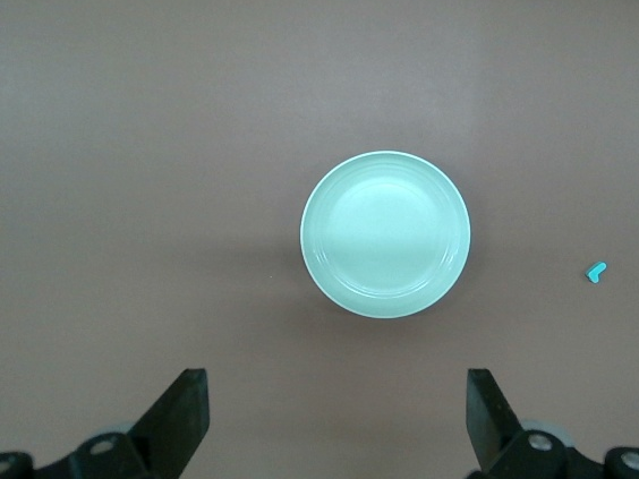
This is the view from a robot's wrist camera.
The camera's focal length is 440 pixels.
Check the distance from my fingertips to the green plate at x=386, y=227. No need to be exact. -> approx. 15 in
